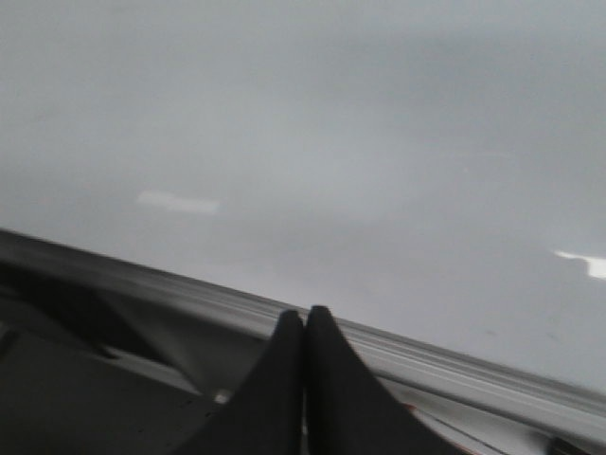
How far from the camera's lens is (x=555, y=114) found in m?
0.180

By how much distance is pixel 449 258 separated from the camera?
19.8 centimetres

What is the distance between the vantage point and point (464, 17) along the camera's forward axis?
185mm

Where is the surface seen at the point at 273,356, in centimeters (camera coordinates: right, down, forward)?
(-0.6, 2.7, 8.9)

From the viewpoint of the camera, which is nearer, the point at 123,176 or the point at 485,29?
the point at 485,29

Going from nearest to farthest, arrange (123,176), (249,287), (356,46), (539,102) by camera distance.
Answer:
(539,102)
(356,46)
(249,287)
(123,176)

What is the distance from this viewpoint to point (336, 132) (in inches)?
8.26

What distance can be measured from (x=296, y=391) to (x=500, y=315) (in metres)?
0.142

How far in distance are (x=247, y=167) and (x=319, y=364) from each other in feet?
0.498

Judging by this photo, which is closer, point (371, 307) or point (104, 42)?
point (371, 307)

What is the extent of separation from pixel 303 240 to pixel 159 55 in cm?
11.8

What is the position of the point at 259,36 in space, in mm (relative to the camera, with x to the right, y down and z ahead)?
(-22, -84, 215)

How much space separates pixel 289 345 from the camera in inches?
3.64

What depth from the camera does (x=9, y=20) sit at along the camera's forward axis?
0.266 m

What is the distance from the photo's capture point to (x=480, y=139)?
0.190 m

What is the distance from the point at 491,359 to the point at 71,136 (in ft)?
0.794

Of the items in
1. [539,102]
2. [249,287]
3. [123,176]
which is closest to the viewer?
[539,102]

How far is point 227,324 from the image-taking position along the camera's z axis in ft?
0.764

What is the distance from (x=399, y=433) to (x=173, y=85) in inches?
8.30

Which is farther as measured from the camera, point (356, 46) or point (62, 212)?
point (62, 212)

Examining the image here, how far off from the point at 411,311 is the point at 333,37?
4.92 inches

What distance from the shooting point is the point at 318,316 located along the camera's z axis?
0.108 m

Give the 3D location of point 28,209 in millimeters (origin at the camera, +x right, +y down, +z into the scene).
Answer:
(-165, -5, 278)
